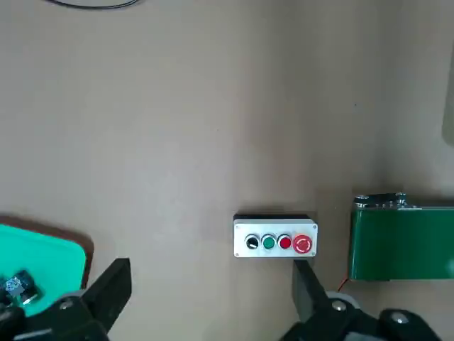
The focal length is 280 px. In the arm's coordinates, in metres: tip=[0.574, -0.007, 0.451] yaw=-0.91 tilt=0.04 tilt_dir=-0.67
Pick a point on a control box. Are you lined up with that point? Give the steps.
Control box: at (274, 241)
Going straight down, the gripper lands at: (220, 173)
Gap right in the image ≈ 0.108 m
Gap up in the image ≈ -0.130 m
Image right, in the arm's axes = (cos(yaw), sin(yaw)) = (cos(-0.91), sin(-0.91)) = (0.614, -0.790)
Image up, in the arm's axes = (-sin(yaw), cos(yaw)) = (0.790, 0.614)
Move = gap right × image right + gap up × image up = 0.108 × (0.614, -0.790) + (-0.130) × (0.790, 0.614) = (-0.036, -0.165) m
New position = tip + move = (0.574, -0.007) + (-0.036, -0.165) = (0.538, -0.172) m
Length of the move = √((-0.036)² + (-0.165)²) = 0.169 m
Lined up (within 0.02 m)? 0.169 ≥ 0.02, so no
